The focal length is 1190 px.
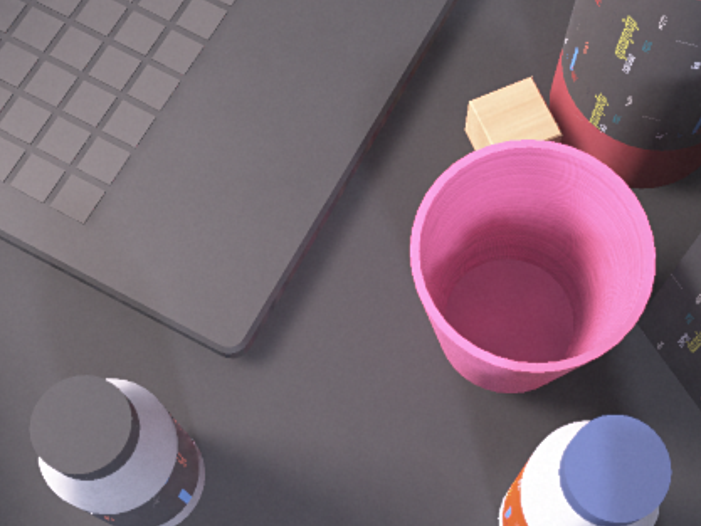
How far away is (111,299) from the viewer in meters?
0.491

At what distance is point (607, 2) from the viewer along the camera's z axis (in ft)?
1.302

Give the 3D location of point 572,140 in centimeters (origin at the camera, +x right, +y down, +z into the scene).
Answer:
(9.3, -5.1, 49.3)

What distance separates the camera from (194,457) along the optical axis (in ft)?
1.449

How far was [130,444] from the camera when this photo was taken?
0.369 m

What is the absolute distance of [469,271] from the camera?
48.6 cm

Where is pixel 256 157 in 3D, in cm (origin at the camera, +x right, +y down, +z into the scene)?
(-3.8, -4.4, 49.7)

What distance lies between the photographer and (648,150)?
1.519 ft

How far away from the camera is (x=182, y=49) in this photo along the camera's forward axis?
512 mm

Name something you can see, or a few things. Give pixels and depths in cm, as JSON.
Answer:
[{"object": "cup", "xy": [530, 263], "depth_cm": 48.6}, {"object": "cube", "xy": [511, 116], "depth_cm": 48.1}]

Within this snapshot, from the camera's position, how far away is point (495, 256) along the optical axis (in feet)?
1.587
